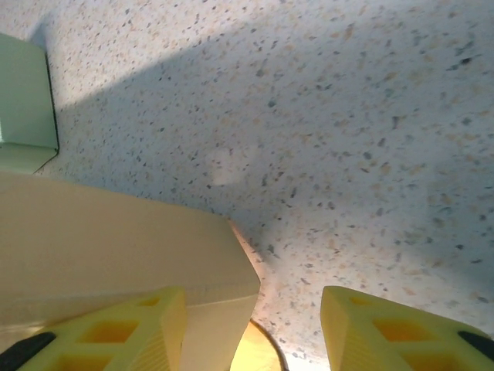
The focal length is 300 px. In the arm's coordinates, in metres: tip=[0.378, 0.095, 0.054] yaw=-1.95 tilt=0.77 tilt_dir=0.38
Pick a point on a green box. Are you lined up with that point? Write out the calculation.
Green box: pixel (28, 127)
Where the gripper would land, going straight down: (309, 275)
Offset right in the image: about -0.232 m
Offset up in the image: about 0.096 m
Image right, in the arm's axes = (cos(yaw), sin(yaw)) = (cos(-1.95), sin(-1.95)) = (-0.370, -0.929)
Image up, in the arm's axes = (-sin(yaw), cos(yaw)) = (0.929, -0.370)
Move = offset right * image right + offset up * image up = -0.232 * (-0.370, -0.929) + 0.096 * (0.929, -0.370) = (0.175, 0.180) m
Goal = tip + move = (0.378, 0.095) + (0.175, 0.180) = (0.553, 0.275) m
Distance to move = sqrt(0.175^2 + 0.180^2) = 0.251 m
Lined up (within 0.02 m)? 0.251 >= 0.02, so no
